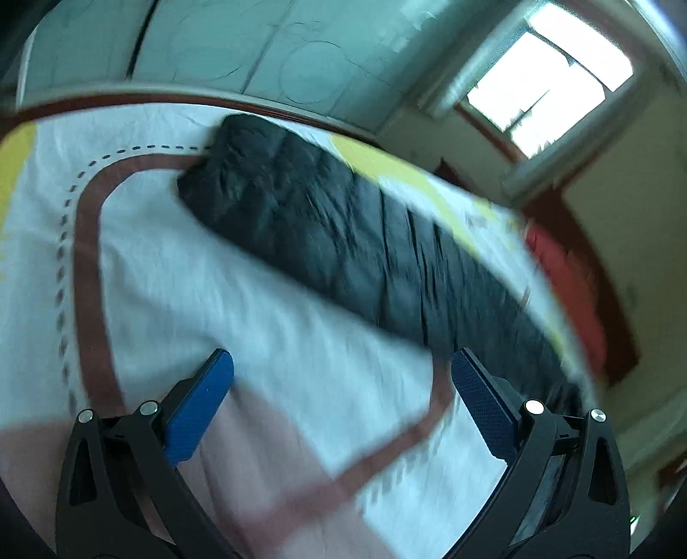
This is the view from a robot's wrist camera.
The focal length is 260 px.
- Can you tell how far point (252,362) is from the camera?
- 11.1 cm.
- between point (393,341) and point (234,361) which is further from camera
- Point (393,341).
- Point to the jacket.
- (343,231)
